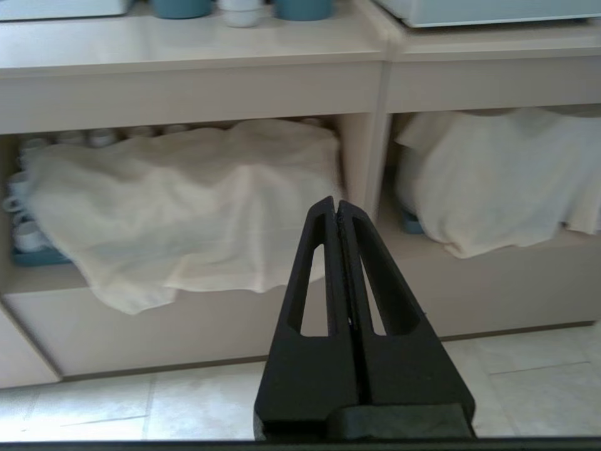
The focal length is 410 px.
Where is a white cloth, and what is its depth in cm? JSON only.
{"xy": [171, 210], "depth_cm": 89.7}
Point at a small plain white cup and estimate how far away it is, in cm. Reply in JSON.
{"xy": [32, 242], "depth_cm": 92.7}
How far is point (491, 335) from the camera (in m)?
1.266
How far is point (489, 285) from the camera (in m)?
1.085
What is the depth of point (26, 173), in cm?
91.9
